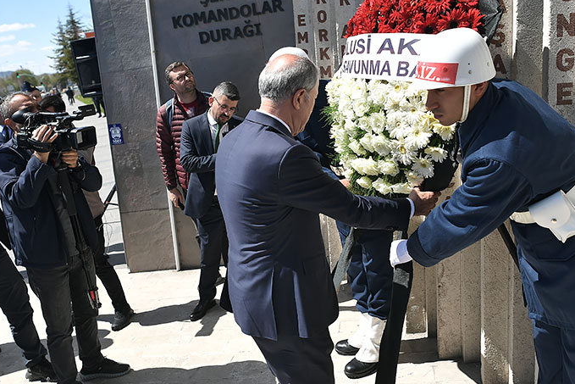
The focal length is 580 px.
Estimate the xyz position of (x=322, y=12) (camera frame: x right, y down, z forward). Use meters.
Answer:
(0.31, -1.59, 5.05)

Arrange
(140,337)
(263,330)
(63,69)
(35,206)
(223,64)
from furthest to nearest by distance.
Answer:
(63,69) > (223,64) > (140,337) > (35,206) > (263,330)

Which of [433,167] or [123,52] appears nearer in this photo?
[433,167]

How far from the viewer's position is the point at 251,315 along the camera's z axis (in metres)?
2.58

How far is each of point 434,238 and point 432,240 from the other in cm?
1

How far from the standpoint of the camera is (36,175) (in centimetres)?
348

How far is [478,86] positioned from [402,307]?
1.18m

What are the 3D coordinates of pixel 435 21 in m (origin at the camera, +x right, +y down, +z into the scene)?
(0.68, -0.78, 2.60)

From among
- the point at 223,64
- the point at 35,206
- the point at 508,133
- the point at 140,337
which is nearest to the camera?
the point at 508,133

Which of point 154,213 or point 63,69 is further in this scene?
point 63,69

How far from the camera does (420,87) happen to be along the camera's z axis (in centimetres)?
244

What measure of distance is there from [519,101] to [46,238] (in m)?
2.91

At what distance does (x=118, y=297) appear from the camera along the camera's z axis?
17.7 ft

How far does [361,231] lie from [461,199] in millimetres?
1352

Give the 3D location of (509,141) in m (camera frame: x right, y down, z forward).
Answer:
(0.83, -0.19, 2.13)

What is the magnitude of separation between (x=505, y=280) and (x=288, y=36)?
363cm

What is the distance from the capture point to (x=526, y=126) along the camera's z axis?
2.14 metres

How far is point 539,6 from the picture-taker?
282cm

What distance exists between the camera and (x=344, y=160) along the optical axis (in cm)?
296

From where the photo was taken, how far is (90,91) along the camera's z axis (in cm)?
710

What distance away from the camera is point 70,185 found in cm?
389

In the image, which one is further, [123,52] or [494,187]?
[123,52]

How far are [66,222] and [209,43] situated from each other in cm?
304
